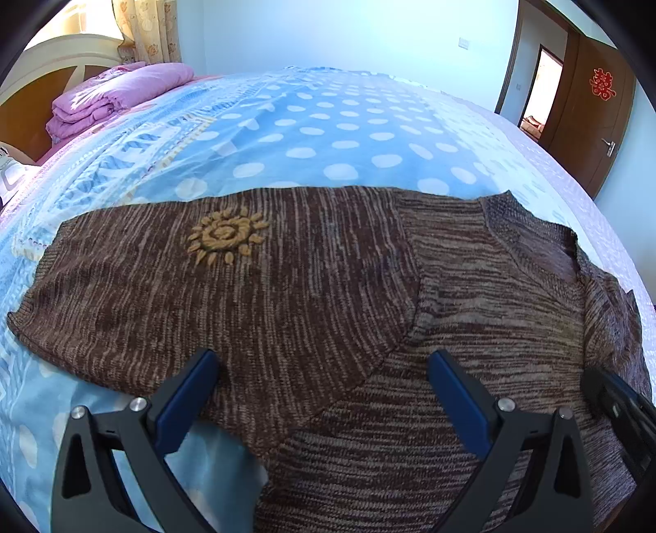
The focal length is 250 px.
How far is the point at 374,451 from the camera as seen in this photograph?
0.276 feet

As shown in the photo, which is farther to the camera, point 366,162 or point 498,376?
point 366,162

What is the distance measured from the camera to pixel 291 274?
139mm

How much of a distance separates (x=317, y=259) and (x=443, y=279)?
0.075 meters

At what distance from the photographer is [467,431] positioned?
0.209 ft

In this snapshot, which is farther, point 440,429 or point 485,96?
point 485,96

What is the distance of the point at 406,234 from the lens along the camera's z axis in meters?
0.156

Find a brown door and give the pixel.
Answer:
(585,111)

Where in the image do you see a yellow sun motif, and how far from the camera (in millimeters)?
(225, 239), 154 millimeters

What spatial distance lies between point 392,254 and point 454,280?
0.041 meters

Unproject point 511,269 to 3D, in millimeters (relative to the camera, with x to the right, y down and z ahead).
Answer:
(133, -7, 139)

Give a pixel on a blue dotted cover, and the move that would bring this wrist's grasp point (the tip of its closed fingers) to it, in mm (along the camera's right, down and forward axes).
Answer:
(328, 135), offset (10, -213, 143)

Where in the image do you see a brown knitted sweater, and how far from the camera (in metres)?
[328, 307], 0.127 metres

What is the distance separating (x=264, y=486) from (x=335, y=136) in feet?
1.069

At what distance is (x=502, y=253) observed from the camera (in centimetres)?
14.7

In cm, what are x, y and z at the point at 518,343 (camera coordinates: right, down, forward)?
(11.3, 3.6, 10.8)

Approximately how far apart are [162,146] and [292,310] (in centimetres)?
29.5

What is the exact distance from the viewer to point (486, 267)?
5.47 inches

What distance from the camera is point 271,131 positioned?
0.899 feet

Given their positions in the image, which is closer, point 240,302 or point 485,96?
point 240,302

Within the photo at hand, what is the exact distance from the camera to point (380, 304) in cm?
12.7

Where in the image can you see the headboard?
(24,111)
